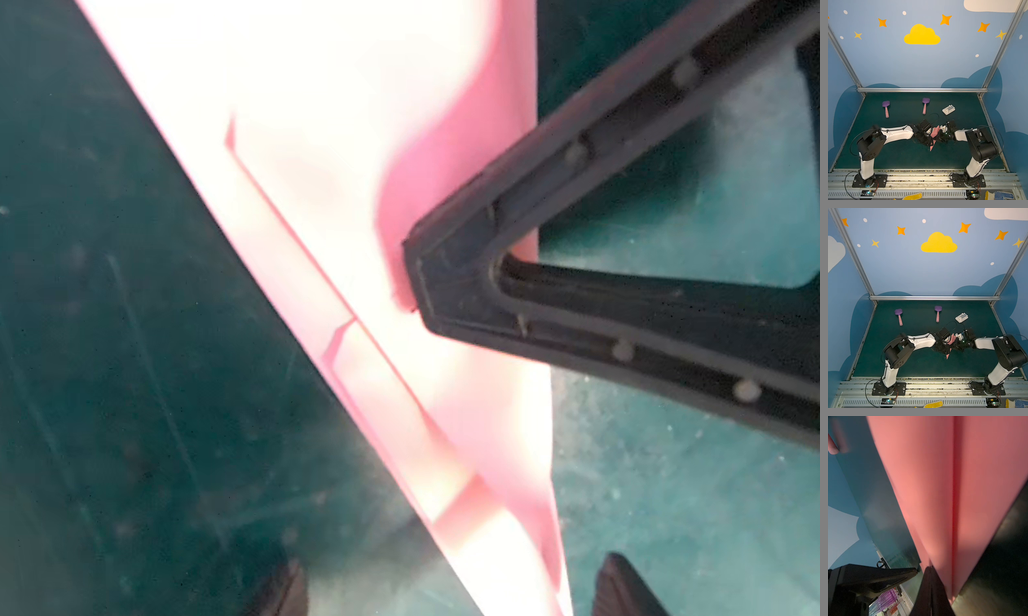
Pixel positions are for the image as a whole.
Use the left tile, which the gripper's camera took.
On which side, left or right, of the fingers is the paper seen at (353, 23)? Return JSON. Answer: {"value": "left"}
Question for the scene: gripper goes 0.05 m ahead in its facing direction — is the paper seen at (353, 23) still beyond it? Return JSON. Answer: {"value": false}
